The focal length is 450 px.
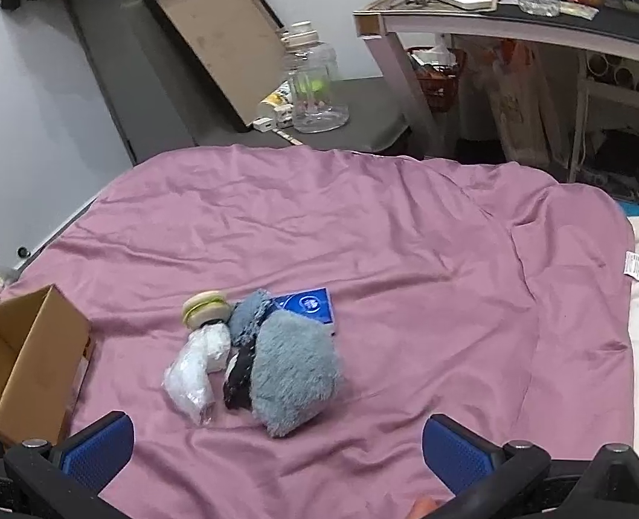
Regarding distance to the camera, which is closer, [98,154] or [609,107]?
[609,107]

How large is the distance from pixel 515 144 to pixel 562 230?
1.504 feet

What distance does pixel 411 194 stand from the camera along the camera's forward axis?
1.879ft

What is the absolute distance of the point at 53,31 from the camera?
1346 millimetres

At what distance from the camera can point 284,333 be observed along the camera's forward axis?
34.3 cm

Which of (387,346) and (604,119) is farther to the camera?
(604,119)

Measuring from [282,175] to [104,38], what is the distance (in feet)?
4.163

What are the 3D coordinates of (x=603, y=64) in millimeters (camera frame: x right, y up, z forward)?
(534, 374, 662)

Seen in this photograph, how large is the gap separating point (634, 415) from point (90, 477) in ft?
1.248

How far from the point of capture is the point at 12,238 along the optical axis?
4.556 feet

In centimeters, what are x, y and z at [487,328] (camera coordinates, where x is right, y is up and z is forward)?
(15.7, -6.1, 39.6)

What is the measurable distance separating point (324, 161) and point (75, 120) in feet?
4.443

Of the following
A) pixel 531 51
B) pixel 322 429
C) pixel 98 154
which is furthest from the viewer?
pixel 98 154

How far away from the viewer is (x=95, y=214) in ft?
2.443

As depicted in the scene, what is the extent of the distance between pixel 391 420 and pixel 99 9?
1673 millimetres

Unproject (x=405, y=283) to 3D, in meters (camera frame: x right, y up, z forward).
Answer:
(0.090, -0.023, 0.463)

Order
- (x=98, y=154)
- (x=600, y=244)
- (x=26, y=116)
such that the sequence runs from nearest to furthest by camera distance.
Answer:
(x=600, y=244), (x=26, y=116), (x=98, y=154)

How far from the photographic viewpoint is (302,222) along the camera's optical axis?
583mm

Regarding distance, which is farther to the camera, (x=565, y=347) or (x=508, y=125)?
(x=508, y=125)

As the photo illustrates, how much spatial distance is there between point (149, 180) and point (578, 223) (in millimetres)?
696

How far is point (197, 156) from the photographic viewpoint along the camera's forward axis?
0.800 m

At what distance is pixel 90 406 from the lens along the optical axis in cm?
40.9

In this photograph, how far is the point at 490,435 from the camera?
311 mm
